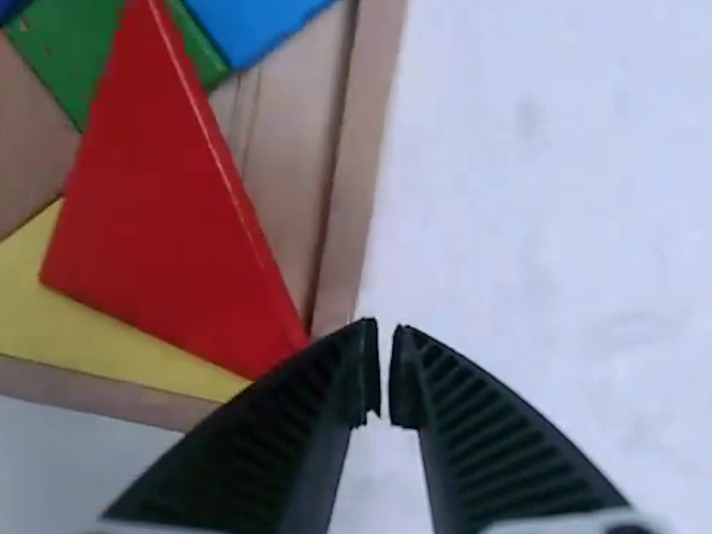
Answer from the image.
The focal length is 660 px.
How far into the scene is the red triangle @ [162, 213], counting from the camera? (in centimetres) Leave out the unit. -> 14.9
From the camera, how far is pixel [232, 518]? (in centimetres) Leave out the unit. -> 8.5
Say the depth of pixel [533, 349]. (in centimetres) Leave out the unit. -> 15.4
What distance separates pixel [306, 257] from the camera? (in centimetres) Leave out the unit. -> 15.5
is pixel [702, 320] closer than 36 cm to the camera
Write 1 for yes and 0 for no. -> 1
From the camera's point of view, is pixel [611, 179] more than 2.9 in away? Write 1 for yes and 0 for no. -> 1
